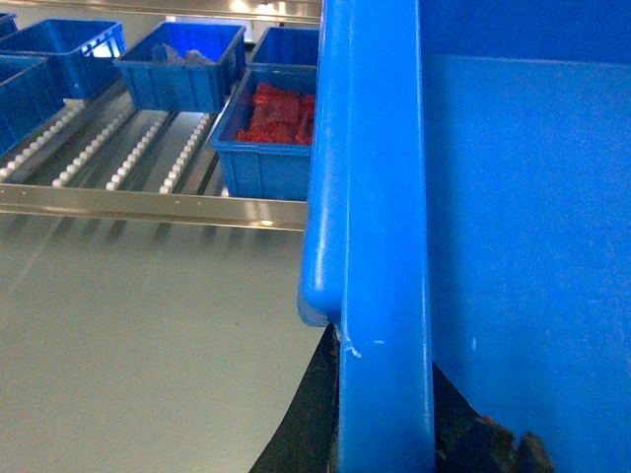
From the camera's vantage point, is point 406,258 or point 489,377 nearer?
point 406,258

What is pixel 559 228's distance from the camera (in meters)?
0.24

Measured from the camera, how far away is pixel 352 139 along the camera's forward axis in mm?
74

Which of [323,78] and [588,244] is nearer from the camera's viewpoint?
[323,78]

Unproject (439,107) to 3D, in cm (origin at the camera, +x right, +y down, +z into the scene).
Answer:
(7.5, -9.1, 26.1)

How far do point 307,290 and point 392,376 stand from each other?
0.066 feet

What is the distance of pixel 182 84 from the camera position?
136.7cm

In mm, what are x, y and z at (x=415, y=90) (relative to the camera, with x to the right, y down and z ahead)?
(18, -31, 78)

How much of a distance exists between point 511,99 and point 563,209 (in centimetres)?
8.2

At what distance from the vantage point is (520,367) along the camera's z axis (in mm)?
210

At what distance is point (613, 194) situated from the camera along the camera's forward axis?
249 millimetres

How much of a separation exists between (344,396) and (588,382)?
0.690ft

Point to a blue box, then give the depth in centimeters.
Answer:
(268, 133), 114.5 centimeters

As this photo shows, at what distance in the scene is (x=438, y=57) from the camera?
27.5 centimetres

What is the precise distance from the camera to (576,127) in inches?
10.23

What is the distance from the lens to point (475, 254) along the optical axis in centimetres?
23.4

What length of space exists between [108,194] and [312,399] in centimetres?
108.5

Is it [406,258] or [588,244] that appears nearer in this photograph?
[406,258]
